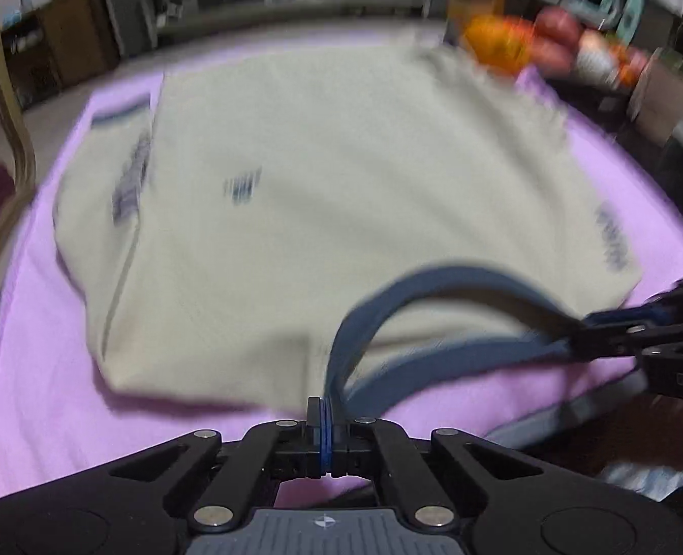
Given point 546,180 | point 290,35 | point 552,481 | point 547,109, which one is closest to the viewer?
point 552,481

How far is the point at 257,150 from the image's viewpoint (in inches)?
12.95

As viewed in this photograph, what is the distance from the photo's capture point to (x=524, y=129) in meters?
0.34

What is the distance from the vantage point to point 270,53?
20.05 inches

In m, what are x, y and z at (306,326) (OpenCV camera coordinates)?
(-0.020, 0.027, 0.210)

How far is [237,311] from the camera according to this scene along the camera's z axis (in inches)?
8.80

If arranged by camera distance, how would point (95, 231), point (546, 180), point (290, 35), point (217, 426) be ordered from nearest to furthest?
point (217, 426)
point (95, 231)
point (546, 180)
point (290, 35)

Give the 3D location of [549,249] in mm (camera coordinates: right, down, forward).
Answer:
(160, -25, 260)

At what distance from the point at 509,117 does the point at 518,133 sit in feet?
0.08

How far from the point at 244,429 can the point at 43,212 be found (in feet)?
1.06

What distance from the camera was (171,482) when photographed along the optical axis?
6.3 cm

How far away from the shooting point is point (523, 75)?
434 mm

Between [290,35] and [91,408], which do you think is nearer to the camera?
[91,408]

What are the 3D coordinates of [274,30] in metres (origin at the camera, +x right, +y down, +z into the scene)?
(-0.368, -1.457, 1.848)

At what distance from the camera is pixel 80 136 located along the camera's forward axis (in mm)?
396

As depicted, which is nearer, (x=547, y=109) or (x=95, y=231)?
(x=95, y=231)

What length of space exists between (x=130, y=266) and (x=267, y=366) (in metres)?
0.12

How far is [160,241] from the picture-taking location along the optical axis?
256 mm

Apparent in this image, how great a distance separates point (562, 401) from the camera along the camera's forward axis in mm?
185

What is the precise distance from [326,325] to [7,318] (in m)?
0.27

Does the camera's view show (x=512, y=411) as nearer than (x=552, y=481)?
No

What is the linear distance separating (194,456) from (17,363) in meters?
0.23

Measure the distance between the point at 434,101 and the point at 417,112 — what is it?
43mm
